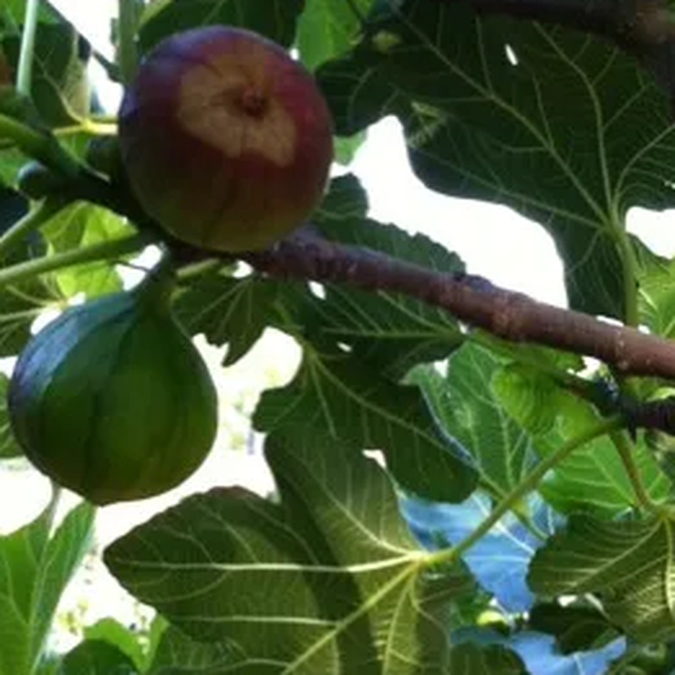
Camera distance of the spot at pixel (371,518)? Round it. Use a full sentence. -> The spot at pixel (371,518) has a depth from the camera of 63cm.
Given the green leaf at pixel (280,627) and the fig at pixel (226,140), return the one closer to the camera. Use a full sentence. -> The nearer to the camera, of the green leaf at pixel (280,627) and the fig at pixel (226,140), is the fig.
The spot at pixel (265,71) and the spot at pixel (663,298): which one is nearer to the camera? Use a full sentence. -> Between the spot at pixel (265,71) and the spot at pixel (663,298), the one closer to the camera is the spot at pixel (265,71).
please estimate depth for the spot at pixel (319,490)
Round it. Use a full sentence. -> The spot at pixel (319,490) lies at roughly 63cm from the camera.
